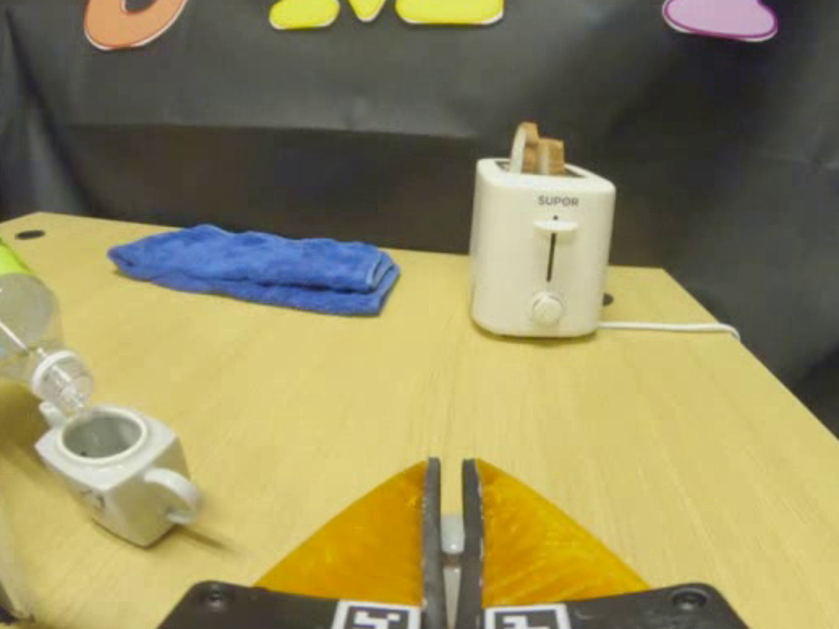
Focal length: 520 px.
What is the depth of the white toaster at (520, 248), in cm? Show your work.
True span ≈ 13.0 cm
Edge pixels: (470, 243), (608, 257)
Span in pixels = sqrt((608 - 470)^2 + (257 - 243)^2) = 139 px
Distance = focal length * true span / span in pixels = 520 * 13.0 / 139 = 48.6 cm
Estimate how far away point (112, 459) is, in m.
0.17
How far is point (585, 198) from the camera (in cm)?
44.2
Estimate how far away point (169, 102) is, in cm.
70.7
